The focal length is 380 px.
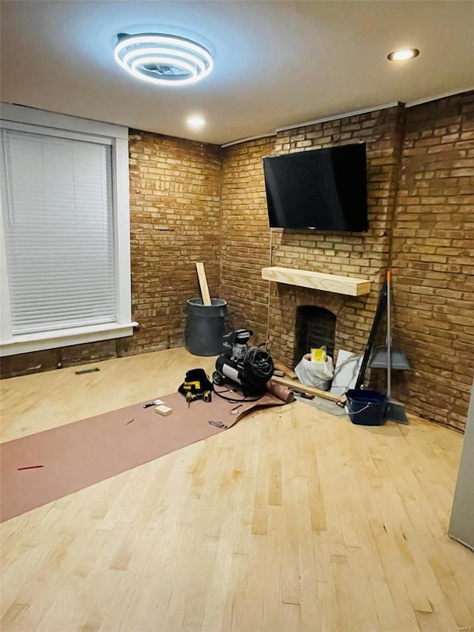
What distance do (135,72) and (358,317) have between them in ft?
9.29

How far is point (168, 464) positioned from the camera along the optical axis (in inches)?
106

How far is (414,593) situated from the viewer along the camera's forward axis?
5.82 feet

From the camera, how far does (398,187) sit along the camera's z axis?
348cm

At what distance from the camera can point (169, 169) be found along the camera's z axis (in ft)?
16.1

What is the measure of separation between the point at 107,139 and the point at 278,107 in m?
2.03

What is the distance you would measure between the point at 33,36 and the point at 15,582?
2928mm

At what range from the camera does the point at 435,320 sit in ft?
10.9

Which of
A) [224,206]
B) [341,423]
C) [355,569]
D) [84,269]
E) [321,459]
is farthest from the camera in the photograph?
[224,206]

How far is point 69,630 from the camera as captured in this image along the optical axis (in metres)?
1.56

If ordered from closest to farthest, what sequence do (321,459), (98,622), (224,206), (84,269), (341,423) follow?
(98,622) → (321,459) → (341,423) → (84,269) → (224,206)

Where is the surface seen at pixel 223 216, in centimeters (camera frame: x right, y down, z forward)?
(-20, -142, 549)

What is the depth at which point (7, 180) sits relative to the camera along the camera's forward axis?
3832 mm

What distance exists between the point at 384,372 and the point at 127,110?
357cm

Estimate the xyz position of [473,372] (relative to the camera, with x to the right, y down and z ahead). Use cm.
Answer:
(193, 46, 312)

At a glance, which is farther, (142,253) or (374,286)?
(142,253)

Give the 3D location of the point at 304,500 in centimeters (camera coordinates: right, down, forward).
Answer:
(42, 115, 238)

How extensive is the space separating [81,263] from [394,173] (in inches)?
136

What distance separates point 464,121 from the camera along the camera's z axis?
2.99m

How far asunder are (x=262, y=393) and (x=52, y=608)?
2492 millimetres

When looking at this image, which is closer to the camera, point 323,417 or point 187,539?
point 187,539

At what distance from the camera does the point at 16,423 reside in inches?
125

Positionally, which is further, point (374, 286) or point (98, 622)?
point (374, 286)
